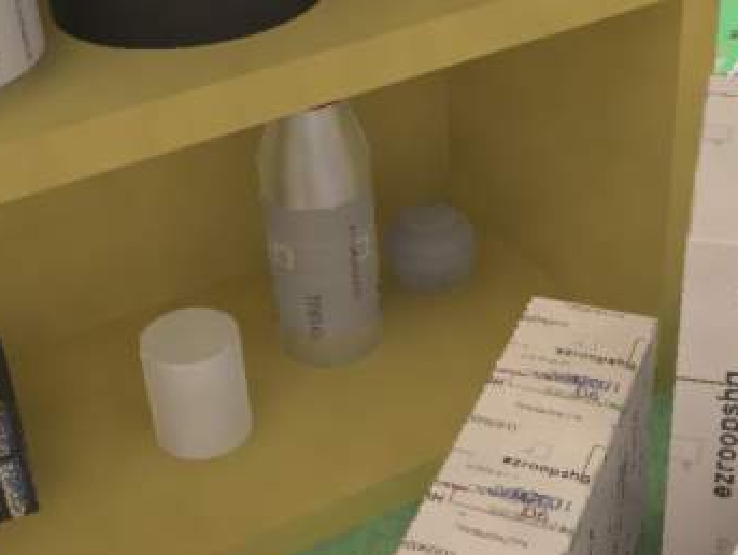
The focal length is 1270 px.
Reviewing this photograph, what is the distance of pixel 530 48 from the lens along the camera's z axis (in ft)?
1.69

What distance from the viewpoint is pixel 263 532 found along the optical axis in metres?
0.44

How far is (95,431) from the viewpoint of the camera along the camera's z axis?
1.621 feet

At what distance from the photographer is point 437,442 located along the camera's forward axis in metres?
0.48

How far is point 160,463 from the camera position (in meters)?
0.48
